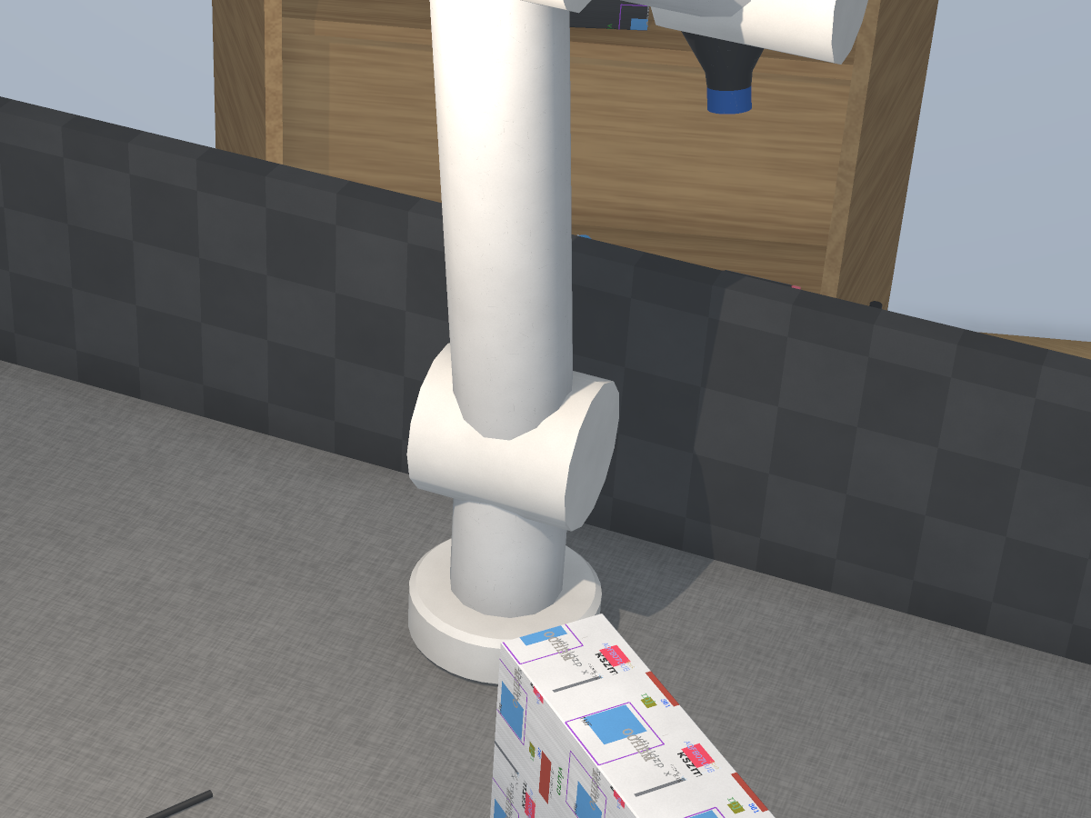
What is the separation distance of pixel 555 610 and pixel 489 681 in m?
0.059

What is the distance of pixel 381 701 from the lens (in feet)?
4.332

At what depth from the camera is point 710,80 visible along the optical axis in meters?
1.494

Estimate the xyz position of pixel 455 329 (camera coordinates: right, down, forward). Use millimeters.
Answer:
(-49, -44, 1227)

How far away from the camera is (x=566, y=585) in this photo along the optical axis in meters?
1.367

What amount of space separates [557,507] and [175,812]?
0.271 meters

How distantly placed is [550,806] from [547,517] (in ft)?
0.733

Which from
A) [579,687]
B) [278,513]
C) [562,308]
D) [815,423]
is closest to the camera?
[579,687]

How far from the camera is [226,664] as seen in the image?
4.396 ft

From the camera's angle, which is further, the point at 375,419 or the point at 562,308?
the point at 375,419

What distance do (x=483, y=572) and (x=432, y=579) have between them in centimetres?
5.3

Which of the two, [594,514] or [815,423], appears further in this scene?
[594,514]

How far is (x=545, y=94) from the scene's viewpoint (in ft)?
3.631

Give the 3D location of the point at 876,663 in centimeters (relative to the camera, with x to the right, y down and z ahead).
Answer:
(20.4, 15.7, 137.6)

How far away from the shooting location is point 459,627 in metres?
1.327

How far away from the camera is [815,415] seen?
137.2 centimetres

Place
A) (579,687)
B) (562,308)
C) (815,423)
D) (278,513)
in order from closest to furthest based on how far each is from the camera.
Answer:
(579,687), (562,308), (815,423), (278,513)

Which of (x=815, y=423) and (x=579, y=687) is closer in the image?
(x=579, y=687)

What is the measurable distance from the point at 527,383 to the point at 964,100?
219.3 cm

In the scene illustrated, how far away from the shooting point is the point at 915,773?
1.294 m

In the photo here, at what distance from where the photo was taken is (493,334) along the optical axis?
1.208 meters

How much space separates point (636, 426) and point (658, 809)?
44.4 centimetres

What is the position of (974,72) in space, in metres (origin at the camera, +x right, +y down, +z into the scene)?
(0.626, -0.492, 3.263)
